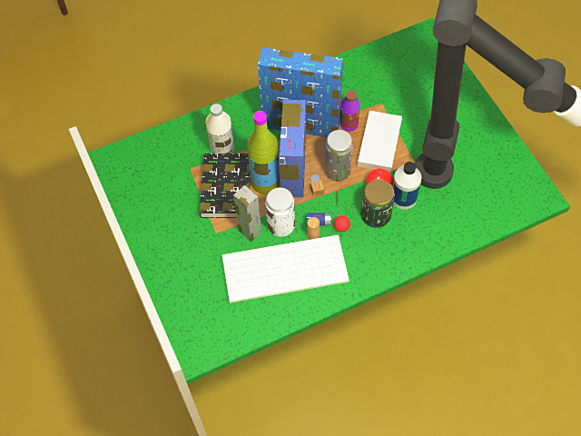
From the camera, how far is the box located at column 248, row 213? -> 2.13 m
Judge whether the jar located at column 377, row 203 lies more than 0.9 m away from the camera. Reply YES or NO. -> YES
How much distance separates the camera from the bottle located at column 349, row 112? -> 2.34 m
quick check: the spot at column 257, row 358 or the spot at column 172, row 243 closer to cam? -> the spot at column 172, row 243
quick check: the spot at column 340, row 321 or the spot at column 210, row 265 closer to cam? -> the spot at column 210, row 265
Depth reading at the spot at column 363, row 200? -> 2.20 m
In terms of distance to the camera, which is greater: the spot at column 4, row 317 or the spot at column 209, row 170? -> the spot at column 4, row 317
how far is the jar located at column 377, row 203 from the box located at column 248, row 213 in real life -> 0.32 m
